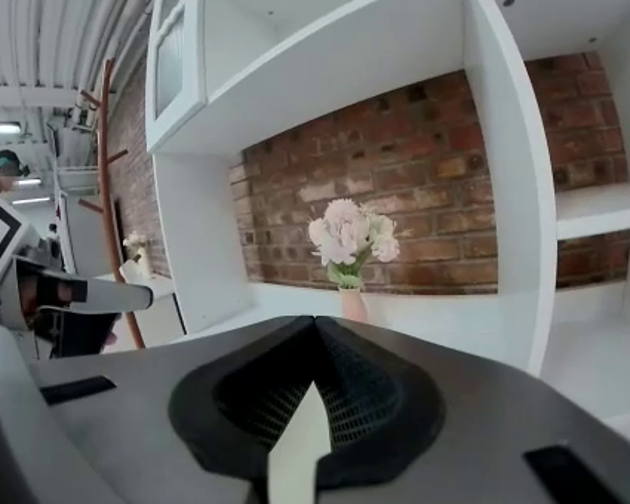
Prompt: Pick the farther one: pixel x=476, y=277 or pixel x=341, y=337.
Response: Pixel x=476, y=277 lies farther out.

Prompt: Compare pixel x=144, y=25 with pixel x=488, y=31: which one is closer to the camera?
Response: Pixel x=488, y=31 is closer.

Prompt: Find the distance between pixel x=384, y=180 and the camera.
Response: 494 mm.

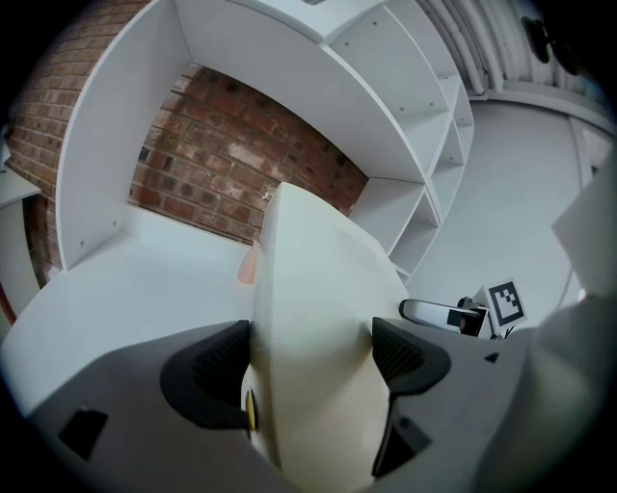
Prompt: Pick the farther one: pixel x=333, y=131 or pixel x=298, y=315.
Response: Pixel x=333, y=131 lies farther out.

Prompt: Compare pixel x=413, y=186 with pixel x=388, y=143: which one is closer to the camera?
Response: Pixel x=388, y=143 is closer.

Prompt: Find the distance between pixel x=418, y=128 and the camera.
Response: 354 mm.

